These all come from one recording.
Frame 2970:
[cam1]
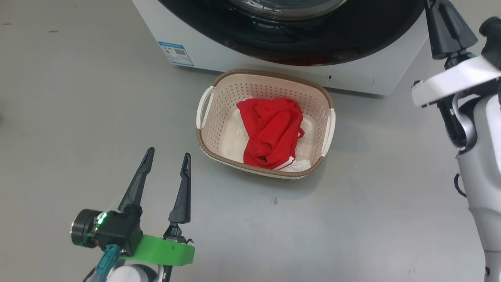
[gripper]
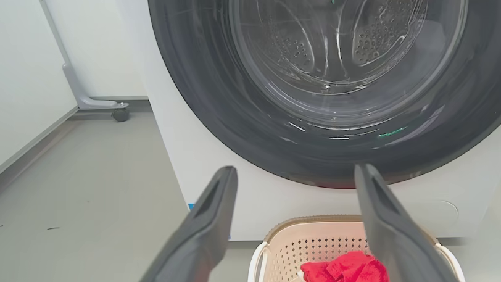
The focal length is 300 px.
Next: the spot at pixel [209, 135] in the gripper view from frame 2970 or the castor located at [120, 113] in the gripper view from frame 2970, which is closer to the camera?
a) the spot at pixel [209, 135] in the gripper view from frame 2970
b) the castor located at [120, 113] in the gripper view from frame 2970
a) the spot at pixel [209, 135] in the gripper view from frame 2970
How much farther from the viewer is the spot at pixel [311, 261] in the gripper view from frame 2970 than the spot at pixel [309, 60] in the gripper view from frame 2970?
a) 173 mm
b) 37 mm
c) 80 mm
c) 80 mm
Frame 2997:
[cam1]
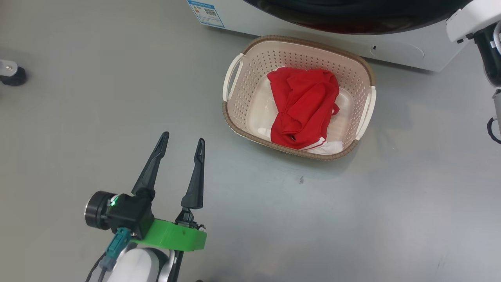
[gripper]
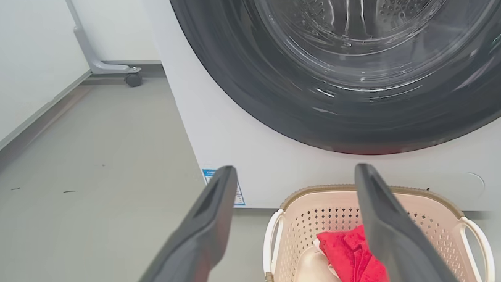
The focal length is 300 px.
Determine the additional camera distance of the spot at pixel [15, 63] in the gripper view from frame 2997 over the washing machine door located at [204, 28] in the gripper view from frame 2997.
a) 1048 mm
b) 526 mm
b) 526 mm
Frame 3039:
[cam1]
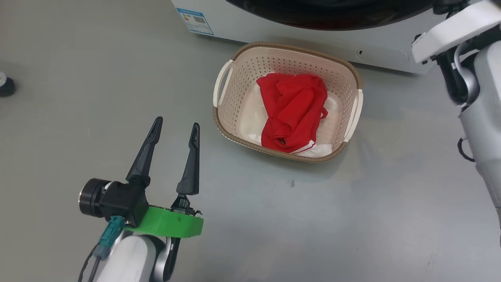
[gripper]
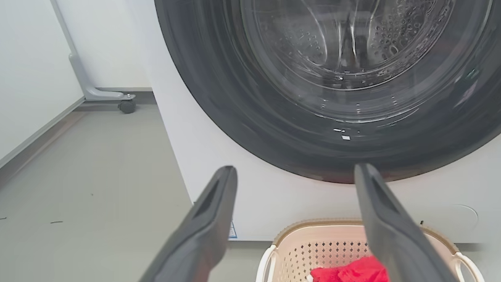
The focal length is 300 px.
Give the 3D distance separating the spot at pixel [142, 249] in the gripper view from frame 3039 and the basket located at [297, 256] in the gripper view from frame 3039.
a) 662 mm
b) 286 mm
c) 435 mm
b) 286 mm
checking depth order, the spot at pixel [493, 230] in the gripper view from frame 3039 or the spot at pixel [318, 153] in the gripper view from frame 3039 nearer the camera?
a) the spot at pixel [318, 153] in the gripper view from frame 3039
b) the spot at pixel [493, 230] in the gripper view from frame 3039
a) the spot at pixel [318, 153] in the gripper view from frame 3039
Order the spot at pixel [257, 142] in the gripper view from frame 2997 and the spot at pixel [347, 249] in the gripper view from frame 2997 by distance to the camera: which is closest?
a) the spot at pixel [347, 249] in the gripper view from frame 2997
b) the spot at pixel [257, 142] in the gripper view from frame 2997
a) the spot at pixel [347, 249] in the gripper view from frame 2997
